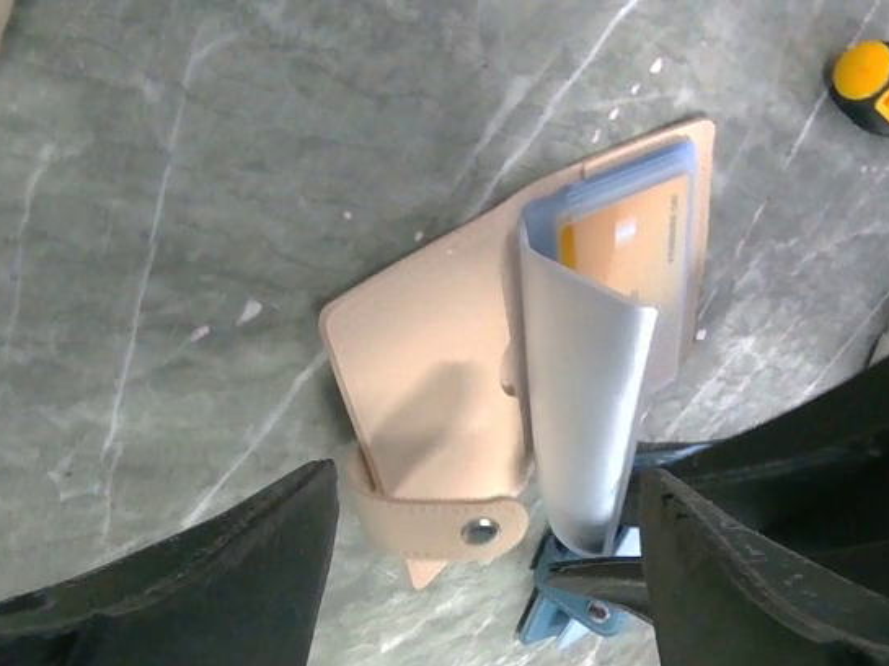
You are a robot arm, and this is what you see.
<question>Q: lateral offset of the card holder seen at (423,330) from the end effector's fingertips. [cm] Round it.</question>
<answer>left 2 cm</answer>
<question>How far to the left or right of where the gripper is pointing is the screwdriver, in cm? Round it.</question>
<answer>right 14 cm</answer>
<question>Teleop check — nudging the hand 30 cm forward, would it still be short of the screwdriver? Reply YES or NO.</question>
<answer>NO</answer>
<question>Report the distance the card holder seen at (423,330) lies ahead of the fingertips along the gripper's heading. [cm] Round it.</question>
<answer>about 6 cm</answer>
